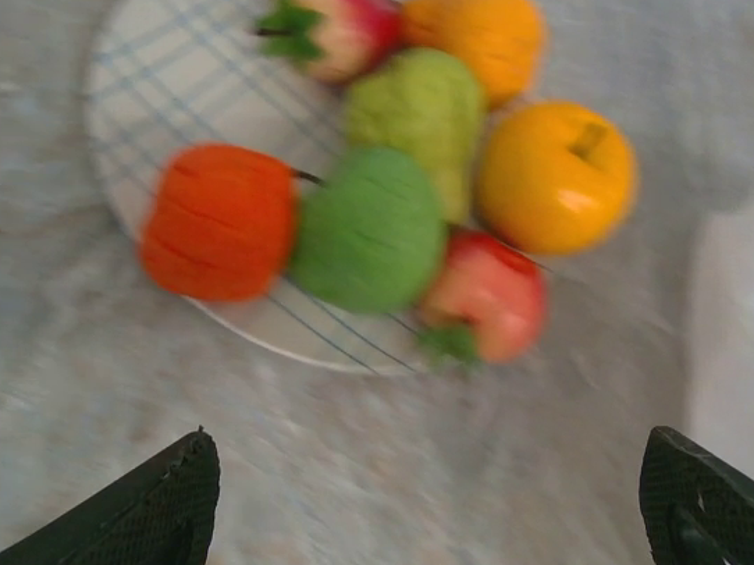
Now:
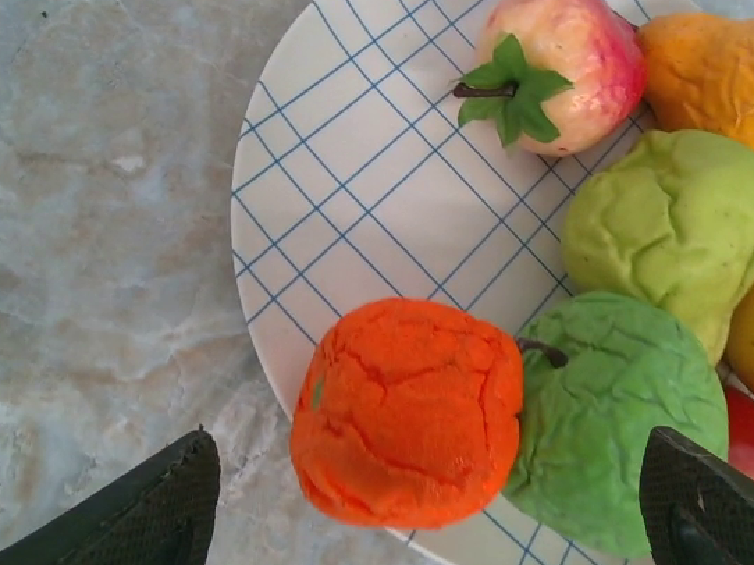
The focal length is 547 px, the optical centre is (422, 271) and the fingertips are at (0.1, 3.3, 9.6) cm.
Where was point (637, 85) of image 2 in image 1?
[384, 28]
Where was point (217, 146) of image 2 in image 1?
[78, 77]
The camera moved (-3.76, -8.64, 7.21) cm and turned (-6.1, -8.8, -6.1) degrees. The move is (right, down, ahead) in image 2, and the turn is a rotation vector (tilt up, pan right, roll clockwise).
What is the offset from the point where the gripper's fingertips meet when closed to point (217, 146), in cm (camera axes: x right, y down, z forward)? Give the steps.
Match in image 1: (78, 77)
Lens distortion: small
Corrected for the turn = (78, 77) rotated by (6.1, 8.8, 6.1) degrees = (197, -4)
Disparity in y = -4 - 146 = -150 px
Pixels from centre = -4 - 271 = -275 px
Depth = (focal length · move down - pixels from centre · move ahead) / disparity = (547 · (-8.64) - (-275) · 7.21) / (-150) = (-4726.08 - (-1982.75)) / (-150) = -2743.33 / (-150) = 18.3 cm
Right of the camera = (x - centre x) · depth / focal length = (217 - 422) · 18.3 / 547 = -6.9 cm
Down from the camera = (y - centre y) · depth / focal length = (146 - 271) · 18.3 / 547 = -4.2 cm
Offset = (right, down, depth) - fingertips = (-6.9, -4.2, 18.3) - (0.1, 3.3, 9.6) = (-7.0, -7.5, 8.7) cm
Between the fingers? no
